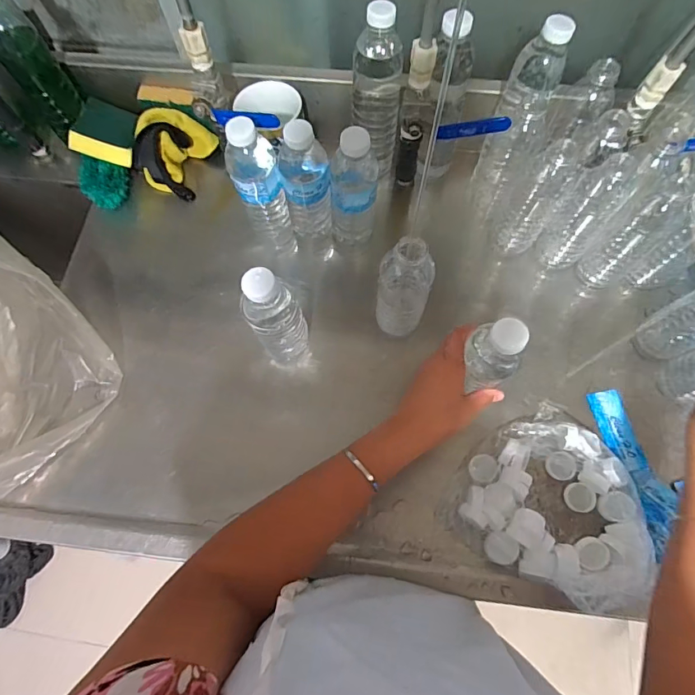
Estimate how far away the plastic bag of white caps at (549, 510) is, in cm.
48.0
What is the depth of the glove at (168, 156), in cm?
62.9
